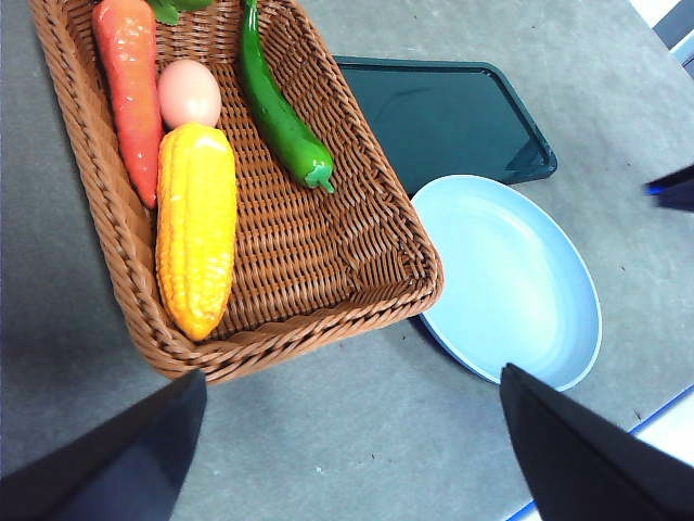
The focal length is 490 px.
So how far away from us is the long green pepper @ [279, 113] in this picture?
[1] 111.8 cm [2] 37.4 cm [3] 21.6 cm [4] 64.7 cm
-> 2
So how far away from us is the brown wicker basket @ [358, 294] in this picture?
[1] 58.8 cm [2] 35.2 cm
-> 2
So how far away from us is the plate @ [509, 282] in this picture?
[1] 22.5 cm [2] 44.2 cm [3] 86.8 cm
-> 2
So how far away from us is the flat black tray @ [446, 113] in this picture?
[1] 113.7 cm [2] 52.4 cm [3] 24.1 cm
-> 2
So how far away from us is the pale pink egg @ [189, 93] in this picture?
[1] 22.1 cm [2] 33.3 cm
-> 2
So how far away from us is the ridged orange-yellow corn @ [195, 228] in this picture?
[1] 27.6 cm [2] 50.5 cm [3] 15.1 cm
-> 1
